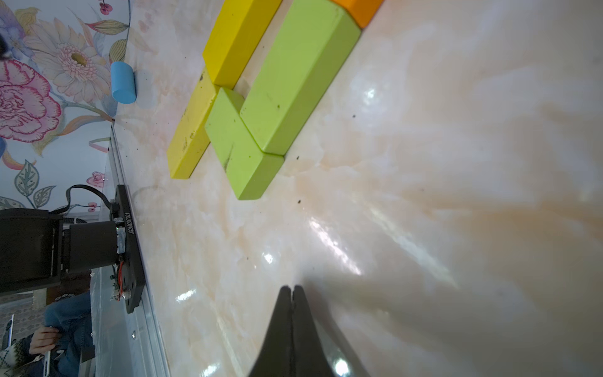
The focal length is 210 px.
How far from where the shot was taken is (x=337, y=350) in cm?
8.7

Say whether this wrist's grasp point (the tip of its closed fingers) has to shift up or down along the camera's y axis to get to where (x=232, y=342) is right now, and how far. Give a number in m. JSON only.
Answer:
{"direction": "down", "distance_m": 0.046}

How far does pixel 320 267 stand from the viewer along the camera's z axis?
0.094 meters

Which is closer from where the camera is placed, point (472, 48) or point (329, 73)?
point (472, 48)

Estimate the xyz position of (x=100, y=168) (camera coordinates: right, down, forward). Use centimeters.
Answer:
(-49.5, -3.1, 53.2)

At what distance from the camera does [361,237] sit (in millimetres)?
82

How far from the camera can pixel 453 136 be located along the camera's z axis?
64mm

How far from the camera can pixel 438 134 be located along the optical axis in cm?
6.7

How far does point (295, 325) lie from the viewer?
71 millimetres

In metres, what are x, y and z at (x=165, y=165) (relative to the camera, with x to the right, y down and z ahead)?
(-0.145, -0.018, 0.235)

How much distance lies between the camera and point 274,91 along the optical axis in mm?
97

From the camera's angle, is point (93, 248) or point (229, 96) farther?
point (93, 248)

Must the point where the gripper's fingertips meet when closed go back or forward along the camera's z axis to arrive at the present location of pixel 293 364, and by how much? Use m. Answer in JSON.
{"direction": "back", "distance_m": 0.027}

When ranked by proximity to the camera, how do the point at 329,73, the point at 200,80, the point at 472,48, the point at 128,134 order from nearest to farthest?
the point at 472,48, the point at 329,73, the point at 200,80, the point at 128,134

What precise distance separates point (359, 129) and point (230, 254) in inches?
4.37

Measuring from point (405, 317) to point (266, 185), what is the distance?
0.081 metres

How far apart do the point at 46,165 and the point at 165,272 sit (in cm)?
50.1

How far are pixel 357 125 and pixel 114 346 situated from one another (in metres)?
0.567

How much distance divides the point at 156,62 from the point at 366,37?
0.291m

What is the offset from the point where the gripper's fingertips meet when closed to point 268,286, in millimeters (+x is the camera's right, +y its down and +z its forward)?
(-16, 3, 21)

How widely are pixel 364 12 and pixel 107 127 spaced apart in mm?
631

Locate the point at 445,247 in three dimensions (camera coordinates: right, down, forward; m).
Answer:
(0.046, 0.019, 0.065)

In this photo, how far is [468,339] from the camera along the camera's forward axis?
0.060 meters

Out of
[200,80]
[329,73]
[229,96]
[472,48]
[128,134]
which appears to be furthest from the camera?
[128,134]

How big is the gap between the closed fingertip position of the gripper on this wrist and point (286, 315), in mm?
21

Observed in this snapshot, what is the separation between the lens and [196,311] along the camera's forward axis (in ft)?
0.569
